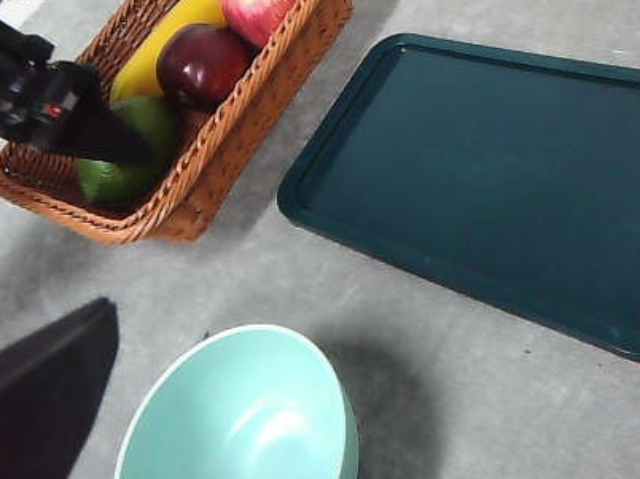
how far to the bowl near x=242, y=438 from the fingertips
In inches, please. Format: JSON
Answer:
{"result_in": 11.8}
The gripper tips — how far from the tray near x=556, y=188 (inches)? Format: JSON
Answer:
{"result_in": 11.6}
